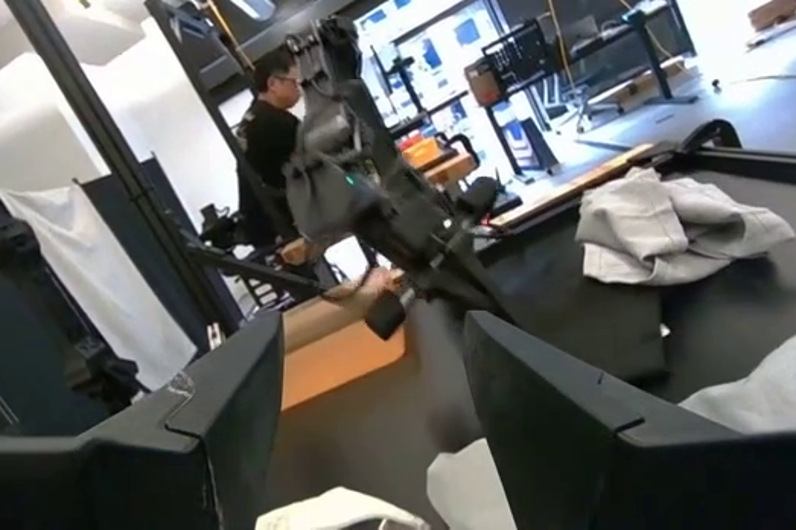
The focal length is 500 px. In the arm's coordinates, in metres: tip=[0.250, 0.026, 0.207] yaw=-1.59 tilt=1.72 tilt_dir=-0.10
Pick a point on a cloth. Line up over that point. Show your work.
Cloth: pixel (664, 230)
Where the gripper would land: below the image
Offset right in the image ≈ 0.236 m
Offset up in the image ≈ 0.335 m
Image right, in the arm's axes = (cos(yaw), sin(yaw)) = (cos(-1.59), sin(-1.59)) = (-0.019, -1.000)
Image up, in the arm's axes = (-sin(yaw), cos(yaw)) = (1.000, -0.019)
Move = offset right × image right + offset up × image up = 0.236 × (-0.019, -1.000) + 0.335 × (1.000, -0.019) = (0.331, -0.242) m
Target = tip + move = (0.250, 0.026) + (0.331, -0.242) = (0.581, -0.216) m
Length of the move = √(0.331² + (-0.242)²) = 0.410 m
Lined up before moving (within 0.02 m)? 0.410 ≥ 0.02, so no
